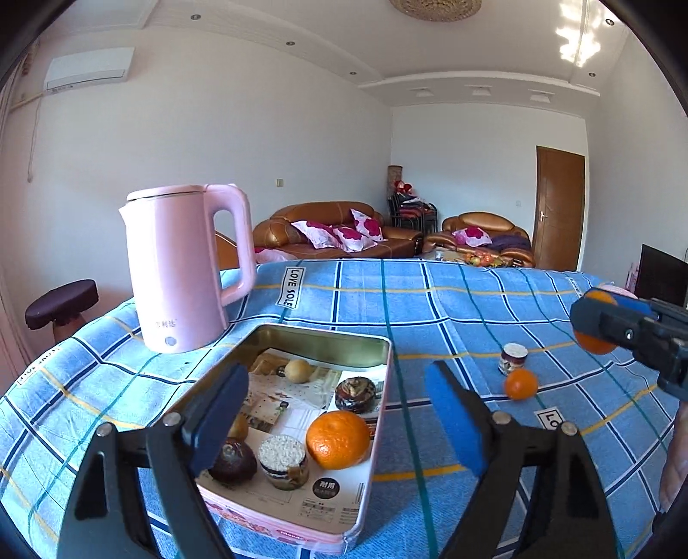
Looking through the camera, the point at (272,245) is about 238 cm away.
Between the similar small jar near (513,358) and the pink electric kettle near (181,266), the one more in the foreground is the similar small jar.
Of the small yellow-tan fruit near (297,370) and the short grain-topped jar near (282,460), the camera is closer to the short grain-topped jar.
As far as I can tell, the small orange near (520,384) is 21 cm from the camera.
A straight line from the similar small jar near (513,358) to the point at (293,78) would be 343 cm long.
